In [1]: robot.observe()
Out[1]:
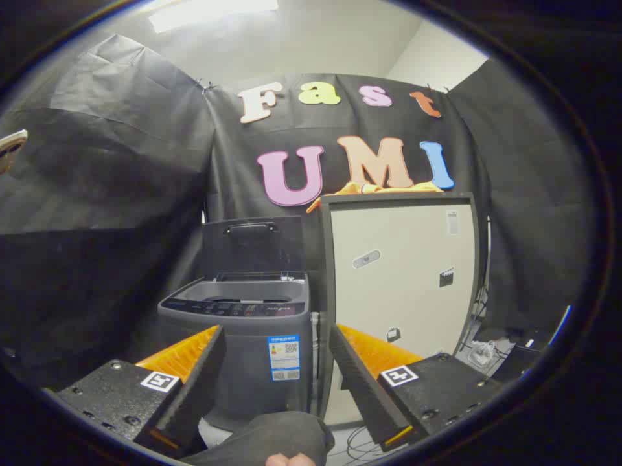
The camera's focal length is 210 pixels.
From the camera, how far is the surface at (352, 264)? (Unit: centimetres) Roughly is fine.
Close to 39 centimetres.

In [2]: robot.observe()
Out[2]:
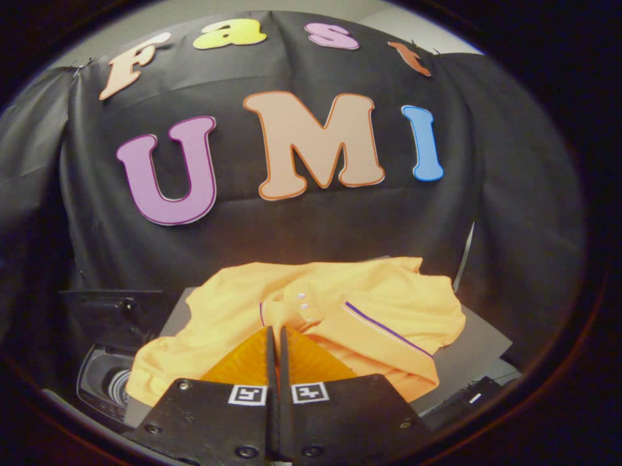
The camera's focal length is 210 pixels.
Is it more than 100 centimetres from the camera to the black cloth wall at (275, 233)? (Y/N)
N

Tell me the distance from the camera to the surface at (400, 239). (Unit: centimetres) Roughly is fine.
It's about 61 centimetres away.

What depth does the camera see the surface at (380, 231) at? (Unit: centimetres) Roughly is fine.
Maybe 59 centimetres.

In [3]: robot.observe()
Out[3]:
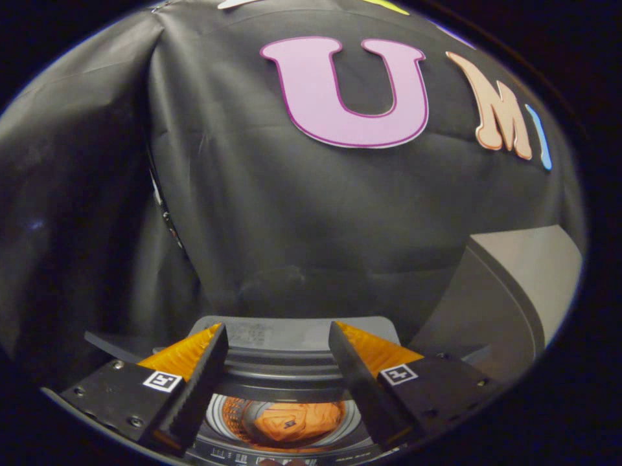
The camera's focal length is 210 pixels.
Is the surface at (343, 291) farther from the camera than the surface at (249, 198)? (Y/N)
Y

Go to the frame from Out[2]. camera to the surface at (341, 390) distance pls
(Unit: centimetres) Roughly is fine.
About 6 centimetres from the camera.

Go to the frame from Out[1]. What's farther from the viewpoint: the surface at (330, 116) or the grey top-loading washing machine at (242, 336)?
The surface at (330, 116) is more distant.

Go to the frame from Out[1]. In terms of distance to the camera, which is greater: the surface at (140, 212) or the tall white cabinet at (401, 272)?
The surface at (140, 212) is deeper.

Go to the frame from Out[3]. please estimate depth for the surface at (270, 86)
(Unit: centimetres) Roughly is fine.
I'd estimate 21 centimetres.

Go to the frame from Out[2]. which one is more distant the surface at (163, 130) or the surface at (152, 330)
My answer is the surface at (163, 130).

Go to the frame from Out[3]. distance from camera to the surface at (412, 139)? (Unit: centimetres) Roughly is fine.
It's roughly 24 centimetres from the lens.

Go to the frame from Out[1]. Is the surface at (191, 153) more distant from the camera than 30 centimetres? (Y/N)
Y

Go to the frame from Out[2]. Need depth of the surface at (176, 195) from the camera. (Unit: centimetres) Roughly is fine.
Looks like 45 centimetres.

